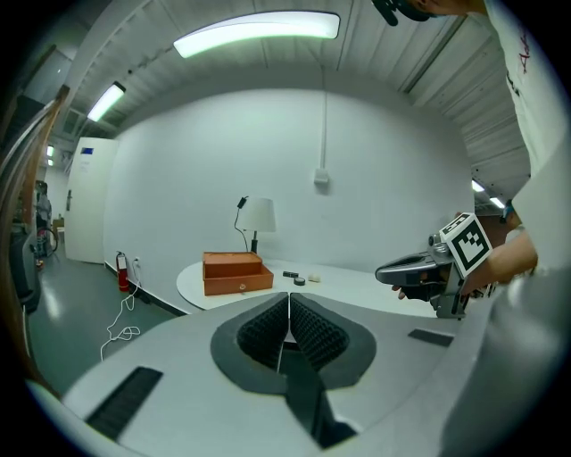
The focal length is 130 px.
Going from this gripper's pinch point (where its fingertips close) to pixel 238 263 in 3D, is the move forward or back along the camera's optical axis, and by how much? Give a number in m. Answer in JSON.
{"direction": "forward", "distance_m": 0.409}

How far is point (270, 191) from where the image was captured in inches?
35.21

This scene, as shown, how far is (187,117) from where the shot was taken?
0.954 meters

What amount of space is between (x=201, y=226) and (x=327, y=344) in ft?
3.623

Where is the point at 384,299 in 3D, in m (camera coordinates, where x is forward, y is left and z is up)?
(0.423, -0.379, -0.286)

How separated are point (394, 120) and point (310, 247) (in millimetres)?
1361

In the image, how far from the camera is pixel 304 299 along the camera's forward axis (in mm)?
96

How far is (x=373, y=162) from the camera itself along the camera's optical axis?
0.848 m

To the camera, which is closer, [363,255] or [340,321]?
[340,321]

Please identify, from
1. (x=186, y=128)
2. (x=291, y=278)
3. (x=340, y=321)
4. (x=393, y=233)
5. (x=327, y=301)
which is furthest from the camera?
(x=186, y=128)

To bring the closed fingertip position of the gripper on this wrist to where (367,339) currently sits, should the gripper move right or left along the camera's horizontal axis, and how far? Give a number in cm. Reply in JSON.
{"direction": "right", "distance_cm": 2.8}

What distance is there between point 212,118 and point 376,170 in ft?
4.743

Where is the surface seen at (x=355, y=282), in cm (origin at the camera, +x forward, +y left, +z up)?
(59.1, -33.4, -27.5)

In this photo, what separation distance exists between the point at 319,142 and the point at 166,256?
1.588m

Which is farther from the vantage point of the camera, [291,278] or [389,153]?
[389,153]

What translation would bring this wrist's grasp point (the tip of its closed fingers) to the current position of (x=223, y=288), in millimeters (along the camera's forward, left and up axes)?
(273, 210, -144)

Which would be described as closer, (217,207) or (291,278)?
(291,278)

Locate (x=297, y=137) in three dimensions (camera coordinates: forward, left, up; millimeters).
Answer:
(883, -76, 651)

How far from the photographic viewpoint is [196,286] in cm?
39.2

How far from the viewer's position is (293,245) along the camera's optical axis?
0.883 meters

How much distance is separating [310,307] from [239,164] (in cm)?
103.9

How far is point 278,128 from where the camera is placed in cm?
89.2

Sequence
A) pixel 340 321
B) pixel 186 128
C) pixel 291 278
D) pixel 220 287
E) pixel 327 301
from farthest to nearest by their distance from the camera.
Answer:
1. pixel 186 128
2. pixel 291 278
3. pixel 220 287
4. pixel 327 301
5. pixel 340 321

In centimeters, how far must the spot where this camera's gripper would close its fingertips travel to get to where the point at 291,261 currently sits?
79.3

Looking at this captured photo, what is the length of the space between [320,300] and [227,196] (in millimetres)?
980

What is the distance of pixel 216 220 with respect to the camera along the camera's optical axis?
36.20 inches

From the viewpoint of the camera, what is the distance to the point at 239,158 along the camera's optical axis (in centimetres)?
91.1
